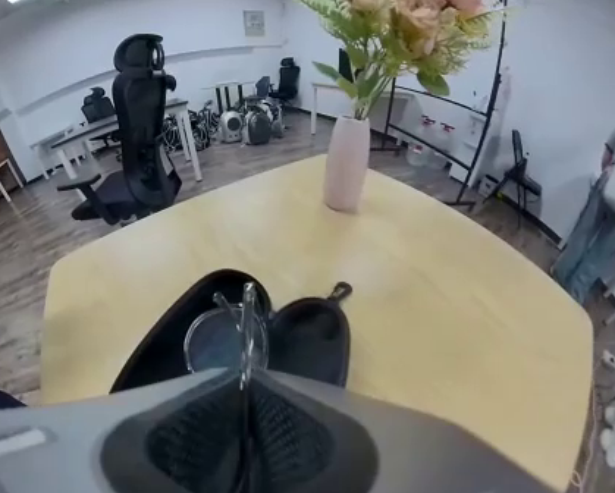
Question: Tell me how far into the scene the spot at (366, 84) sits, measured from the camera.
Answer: 22.0 centimetres

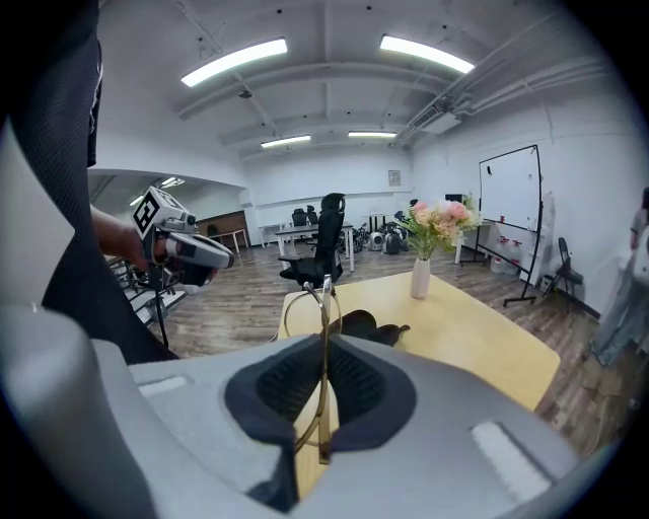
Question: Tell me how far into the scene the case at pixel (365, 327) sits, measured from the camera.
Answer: 34.5 centimetres

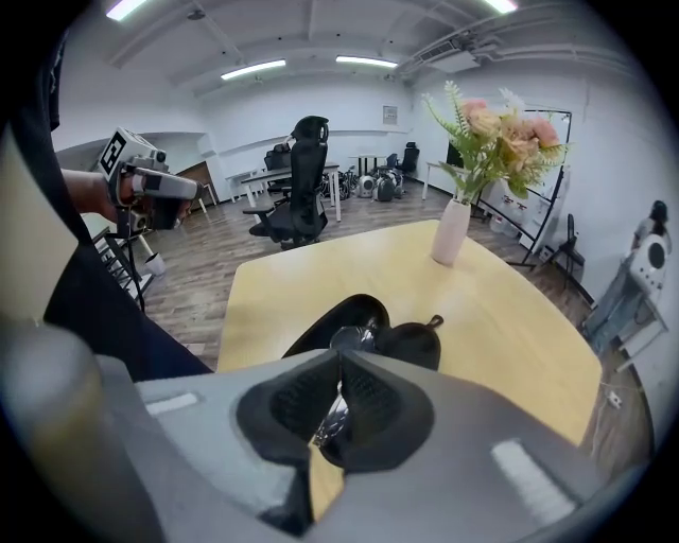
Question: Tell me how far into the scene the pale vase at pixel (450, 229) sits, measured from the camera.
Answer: 26.0 centimetres

